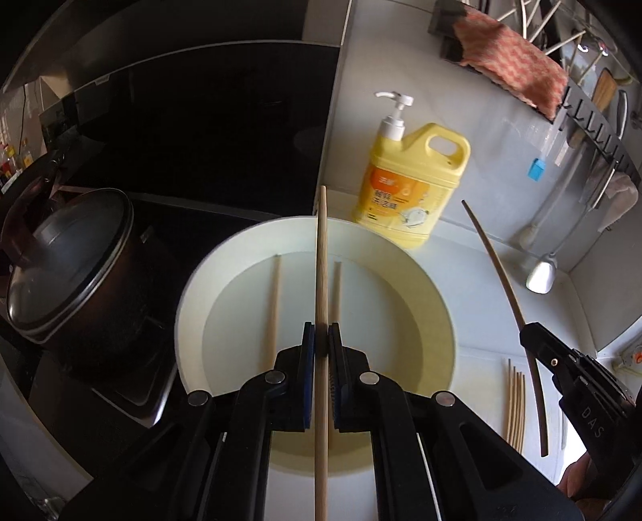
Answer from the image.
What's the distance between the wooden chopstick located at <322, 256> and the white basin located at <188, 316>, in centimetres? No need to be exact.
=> Around 15 cm.
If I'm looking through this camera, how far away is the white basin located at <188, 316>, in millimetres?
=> Close to 216 mm.
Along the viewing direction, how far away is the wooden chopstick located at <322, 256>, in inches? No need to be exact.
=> It's roughly 6 in from the lens.
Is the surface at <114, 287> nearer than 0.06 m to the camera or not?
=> no
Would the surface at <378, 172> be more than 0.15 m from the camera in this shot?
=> yes
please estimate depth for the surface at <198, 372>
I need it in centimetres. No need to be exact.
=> Depth: 20 cm.
